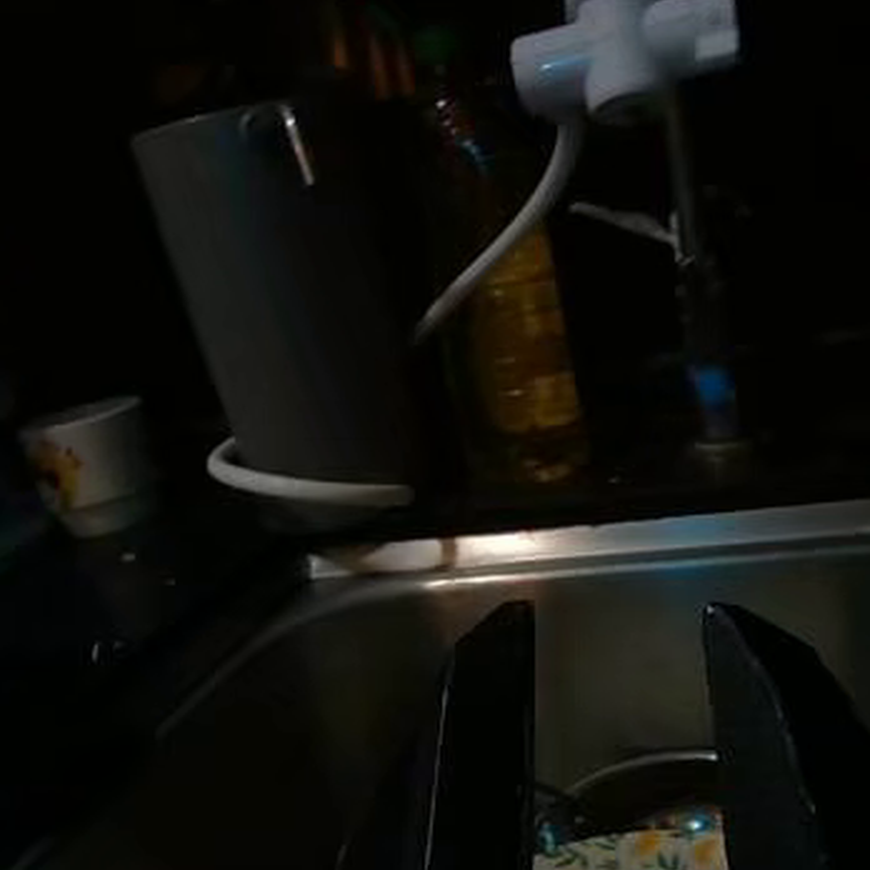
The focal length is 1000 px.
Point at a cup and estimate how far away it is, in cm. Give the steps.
Position in the image: (88, 448)
Edges: (39, 483), (146, 456)
Apparent size = √((146 - 39)² + (483 - 456)²) = 110 px
True size ≈ 7.4 cm
Distance = focal length × true size / apparent size = 1000 × 7.4 / 110 = 67.3 cm
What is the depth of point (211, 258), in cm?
56.2
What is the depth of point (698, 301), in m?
0.515
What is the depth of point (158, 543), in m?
0.664
